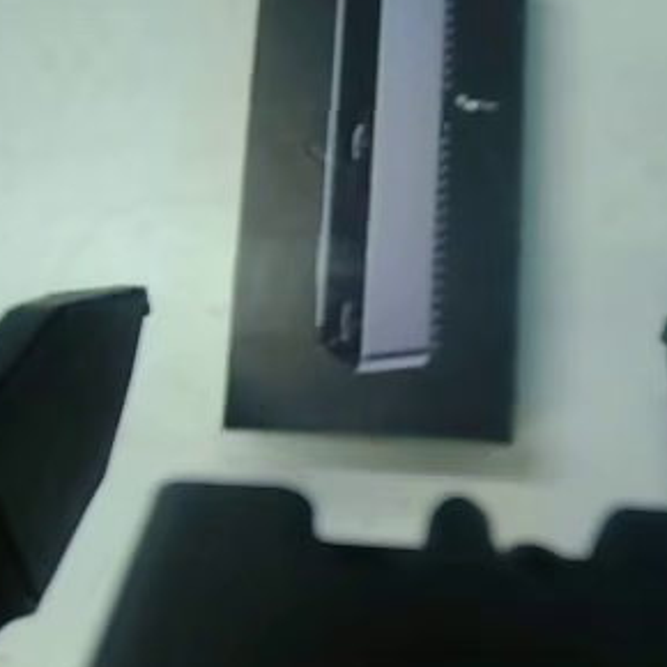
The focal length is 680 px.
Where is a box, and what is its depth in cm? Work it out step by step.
Location: (380, 212)
Edge pixels: (246, 151), (519, 165)
Size in pixels = √((519 − 246)² + (165 − 151)²) = 273 px
True size ≈ 5.2 cm
Distance = focal length × true size / size in pixels = 680 × 5.2 / 273 = 13.0 cm
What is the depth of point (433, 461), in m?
0.15
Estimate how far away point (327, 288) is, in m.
0.12
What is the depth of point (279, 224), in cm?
12.7
